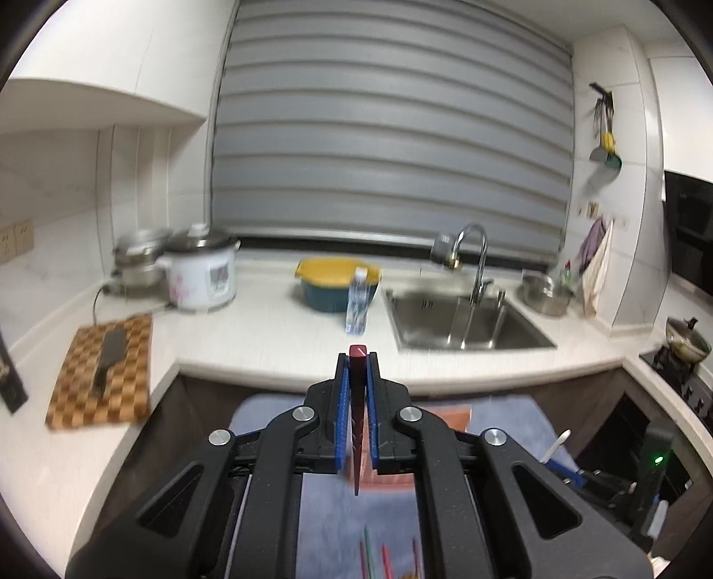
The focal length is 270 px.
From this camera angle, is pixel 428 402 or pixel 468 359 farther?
pixel 468 359

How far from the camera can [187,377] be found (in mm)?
573

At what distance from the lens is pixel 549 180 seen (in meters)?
1.00

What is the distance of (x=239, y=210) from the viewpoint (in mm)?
1014

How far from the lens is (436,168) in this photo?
0.99 meters

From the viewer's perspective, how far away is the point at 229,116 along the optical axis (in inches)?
33.86

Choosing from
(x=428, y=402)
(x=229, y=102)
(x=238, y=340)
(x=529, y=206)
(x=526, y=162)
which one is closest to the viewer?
(x=428, y=402)

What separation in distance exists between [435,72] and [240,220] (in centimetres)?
102.3

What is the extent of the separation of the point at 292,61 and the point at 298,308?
38.40 inches

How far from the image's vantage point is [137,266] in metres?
0.68

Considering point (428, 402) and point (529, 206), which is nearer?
point (428, 402)

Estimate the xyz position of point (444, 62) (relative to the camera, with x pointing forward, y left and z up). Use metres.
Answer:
(0.806, -0.363, 0.946)

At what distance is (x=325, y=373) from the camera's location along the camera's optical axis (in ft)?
1.91

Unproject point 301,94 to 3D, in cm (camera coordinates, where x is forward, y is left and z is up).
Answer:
(85.3, 21.5, 75.4)

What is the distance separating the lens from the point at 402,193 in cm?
102.8

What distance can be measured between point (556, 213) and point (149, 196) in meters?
1.84

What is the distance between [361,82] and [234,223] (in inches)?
30.40
